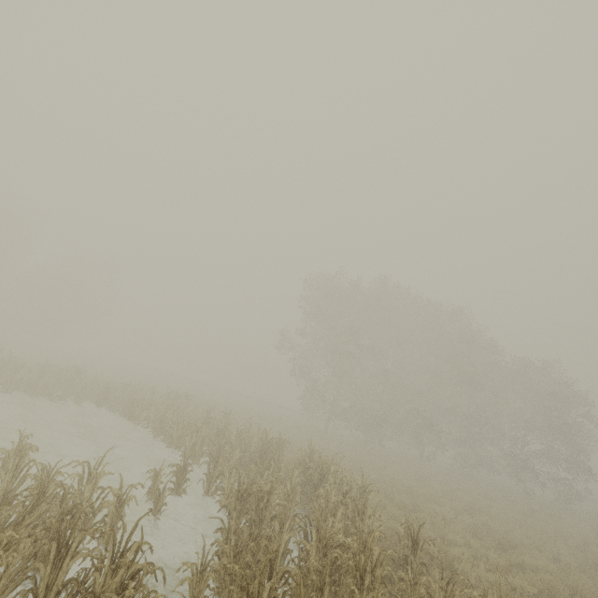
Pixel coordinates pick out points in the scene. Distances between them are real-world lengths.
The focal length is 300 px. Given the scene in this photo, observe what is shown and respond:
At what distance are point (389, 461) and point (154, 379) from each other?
3233 cm

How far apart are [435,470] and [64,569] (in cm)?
2983

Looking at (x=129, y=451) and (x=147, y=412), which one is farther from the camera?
(x=147, y=412)

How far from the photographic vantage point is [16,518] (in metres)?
4.89

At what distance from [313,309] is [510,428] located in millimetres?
23259

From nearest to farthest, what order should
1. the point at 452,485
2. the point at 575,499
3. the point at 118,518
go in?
the point at 118,518 → the point at 452,485 → the point at 575,499

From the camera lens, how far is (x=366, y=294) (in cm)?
3036

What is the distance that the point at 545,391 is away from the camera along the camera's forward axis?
84.4 ft

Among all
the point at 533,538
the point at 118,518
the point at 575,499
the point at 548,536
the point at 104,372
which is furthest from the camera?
the point at 104,372

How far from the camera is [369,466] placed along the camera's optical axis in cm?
1952

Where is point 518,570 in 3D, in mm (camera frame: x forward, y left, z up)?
(9703, -7111, -8809)

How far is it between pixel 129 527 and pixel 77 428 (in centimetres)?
988

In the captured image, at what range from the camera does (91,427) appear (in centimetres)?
1598

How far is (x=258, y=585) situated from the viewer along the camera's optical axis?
4152mm

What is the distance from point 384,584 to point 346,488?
4266 millimetres

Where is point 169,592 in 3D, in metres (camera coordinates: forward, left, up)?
(6.04, 2.62, -5.94)

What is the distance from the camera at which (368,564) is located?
5.40 m

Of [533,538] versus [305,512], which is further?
[533,538]

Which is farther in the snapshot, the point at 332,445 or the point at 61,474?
the point at 332,445

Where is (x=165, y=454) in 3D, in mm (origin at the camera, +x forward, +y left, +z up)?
(14320, 6377, -7451)

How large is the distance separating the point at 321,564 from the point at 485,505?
660 inches

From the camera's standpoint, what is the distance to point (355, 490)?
9914 millimetres
